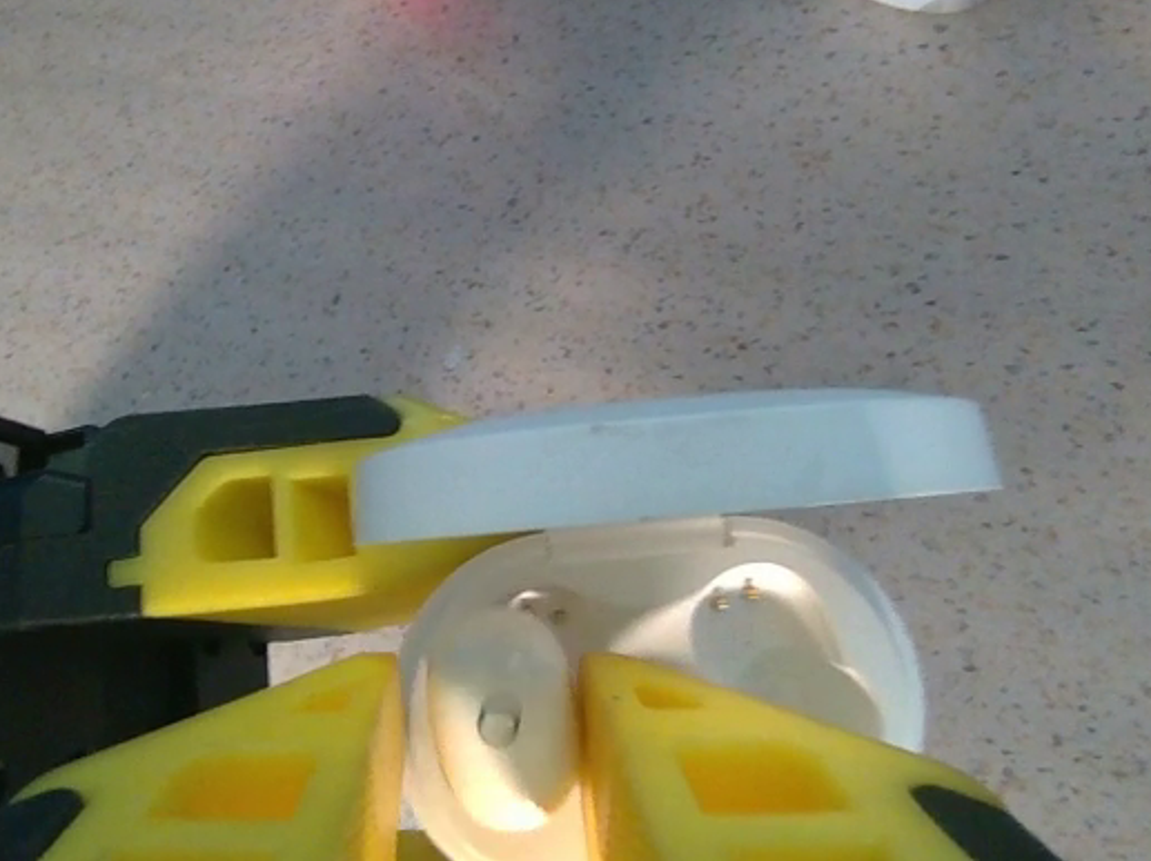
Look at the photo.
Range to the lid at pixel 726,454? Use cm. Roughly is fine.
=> That's 7 cm.
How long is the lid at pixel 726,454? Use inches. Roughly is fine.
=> Maybe 2 in.
